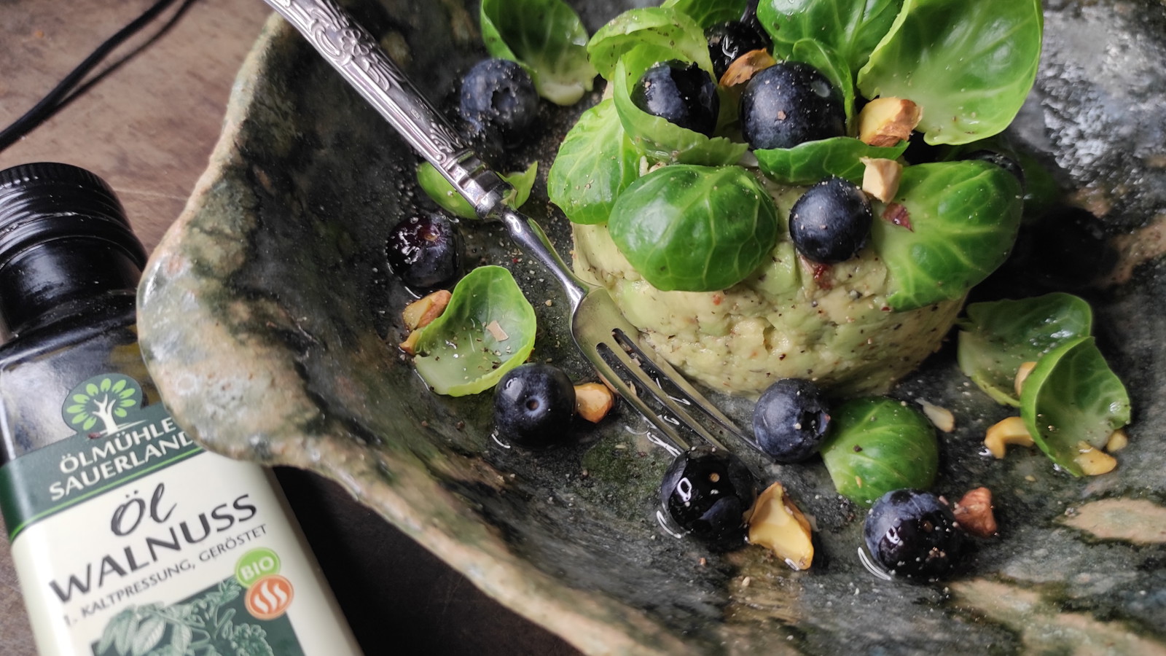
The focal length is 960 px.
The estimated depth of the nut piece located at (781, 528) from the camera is 5.8 inches.
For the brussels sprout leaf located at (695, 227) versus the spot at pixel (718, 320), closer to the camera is the brussels sprout leaf located at (695, 227).
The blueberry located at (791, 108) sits 5.5 inches from the camera.
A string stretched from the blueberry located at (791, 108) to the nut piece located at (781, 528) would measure 2.5 inches.
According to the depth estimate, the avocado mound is 6.3 inches from the camera.
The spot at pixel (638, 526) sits 5.9 inches from the camera.
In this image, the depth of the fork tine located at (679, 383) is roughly 6.6 inches.
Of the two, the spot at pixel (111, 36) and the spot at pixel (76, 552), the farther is the spot at pixel (111, 36).
